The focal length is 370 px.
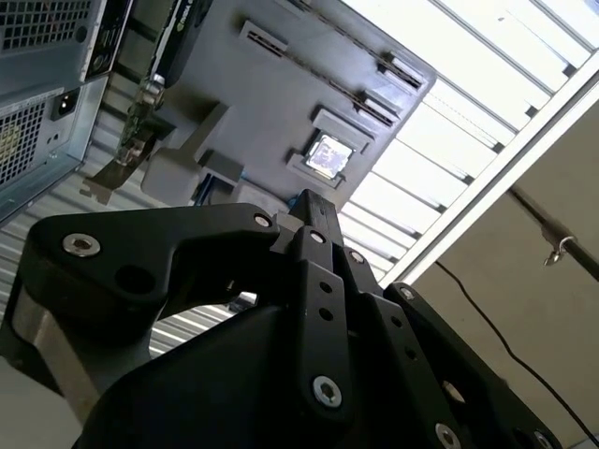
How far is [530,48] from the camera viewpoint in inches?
12.03

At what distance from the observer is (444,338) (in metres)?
0.100

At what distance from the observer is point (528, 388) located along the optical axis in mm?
1813

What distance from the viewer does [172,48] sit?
0.237 m

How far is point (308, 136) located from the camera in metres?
0.340

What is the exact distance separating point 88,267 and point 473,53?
1.116 feet

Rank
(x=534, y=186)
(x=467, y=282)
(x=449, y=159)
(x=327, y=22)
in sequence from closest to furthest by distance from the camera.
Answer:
(x=327, y=22), (x=449, y=159), (x=534, y=186), (x=467, y=282)

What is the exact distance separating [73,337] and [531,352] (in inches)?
80.20

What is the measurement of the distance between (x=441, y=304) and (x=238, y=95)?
1.445 meters

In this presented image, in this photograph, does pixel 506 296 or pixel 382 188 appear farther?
pixel 506 296

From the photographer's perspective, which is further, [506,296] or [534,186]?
[506,296]

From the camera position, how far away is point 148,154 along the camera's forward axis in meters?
0.304

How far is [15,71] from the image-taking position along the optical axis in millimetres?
197

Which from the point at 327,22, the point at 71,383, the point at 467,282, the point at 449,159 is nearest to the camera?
the point at 71,383

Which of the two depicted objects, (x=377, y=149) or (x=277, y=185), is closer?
(x=377, y=149)

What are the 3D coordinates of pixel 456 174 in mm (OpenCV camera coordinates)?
(157, -49, 367)

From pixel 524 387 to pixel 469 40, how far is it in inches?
80.37

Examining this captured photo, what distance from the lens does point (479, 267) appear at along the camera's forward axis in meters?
1.426

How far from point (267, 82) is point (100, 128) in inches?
6.57

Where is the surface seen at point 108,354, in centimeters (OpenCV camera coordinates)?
(-3.3, 2.3, 6.4)

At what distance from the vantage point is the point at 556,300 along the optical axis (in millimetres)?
1510

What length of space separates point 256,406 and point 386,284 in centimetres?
39.8

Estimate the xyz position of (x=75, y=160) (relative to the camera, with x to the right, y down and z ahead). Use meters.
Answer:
(-0.213, -0.061, 0.351)
